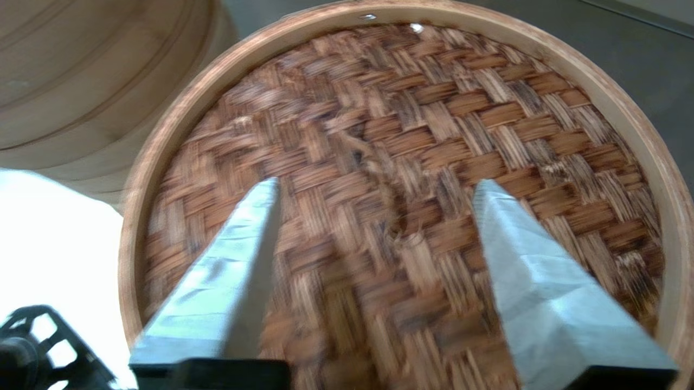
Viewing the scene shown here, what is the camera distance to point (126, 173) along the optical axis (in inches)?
13.70

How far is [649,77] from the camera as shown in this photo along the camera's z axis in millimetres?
447

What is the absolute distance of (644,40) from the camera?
46.7 centimetres

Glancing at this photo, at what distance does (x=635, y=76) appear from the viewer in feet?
1.481

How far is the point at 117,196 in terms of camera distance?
36.9 centimetres
